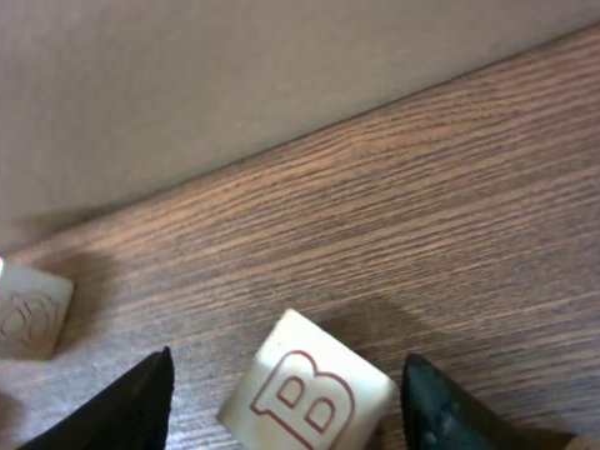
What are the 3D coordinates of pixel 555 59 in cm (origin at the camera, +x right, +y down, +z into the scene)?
(8.8, -5.7, 14.1)

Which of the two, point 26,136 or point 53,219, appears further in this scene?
point 53,219

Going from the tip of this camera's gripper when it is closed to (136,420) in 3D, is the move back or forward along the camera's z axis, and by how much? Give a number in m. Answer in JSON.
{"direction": "back", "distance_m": 0.022}

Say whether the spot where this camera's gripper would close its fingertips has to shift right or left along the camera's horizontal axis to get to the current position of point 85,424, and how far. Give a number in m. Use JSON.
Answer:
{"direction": "left", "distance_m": 0.029}

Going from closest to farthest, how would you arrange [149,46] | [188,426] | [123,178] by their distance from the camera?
1. [149,46]
2. [188,426]
3. [123,178]

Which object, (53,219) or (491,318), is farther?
(53,219)

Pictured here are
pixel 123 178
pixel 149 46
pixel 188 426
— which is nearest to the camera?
pixel 149 46

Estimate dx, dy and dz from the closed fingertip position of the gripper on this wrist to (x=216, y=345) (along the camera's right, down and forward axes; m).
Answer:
(-0.024, 0.004, 0.035)

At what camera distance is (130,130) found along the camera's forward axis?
126mm

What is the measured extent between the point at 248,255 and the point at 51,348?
0.078 metres

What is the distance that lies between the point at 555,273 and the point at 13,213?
7.17 inches

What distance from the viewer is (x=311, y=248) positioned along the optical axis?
136 mm

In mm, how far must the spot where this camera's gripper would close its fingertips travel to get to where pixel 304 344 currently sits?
8

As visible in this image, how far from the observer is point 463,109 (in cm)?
14.2

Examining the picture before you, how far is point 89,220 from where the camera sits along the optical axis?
16.0 centimetres

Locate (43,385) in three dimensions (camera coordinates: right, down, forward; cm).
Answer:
(-9.0, 5.6, 13.8)

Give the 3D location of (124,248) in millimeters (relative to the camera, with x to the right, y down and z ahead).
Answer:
(-67, 9, 152)

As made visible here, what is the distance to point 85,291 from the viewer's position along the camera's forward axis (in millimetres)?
148

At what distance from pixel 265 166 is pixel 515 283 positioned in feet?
0.296

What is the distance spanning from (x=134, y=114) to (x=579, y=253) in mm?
136

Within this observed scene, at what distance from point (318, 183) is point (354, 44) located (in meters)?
0.047

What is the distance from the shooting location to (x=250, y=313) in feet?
0.432

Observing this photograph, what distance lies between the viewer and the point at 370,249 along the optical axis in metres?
0.131

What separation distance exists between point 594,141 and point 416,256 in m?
0.066

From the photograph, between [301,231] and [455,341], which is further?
[301,231]

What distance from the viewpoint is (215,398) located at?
124mm

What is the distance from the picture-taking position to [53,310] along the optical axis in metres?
0.140
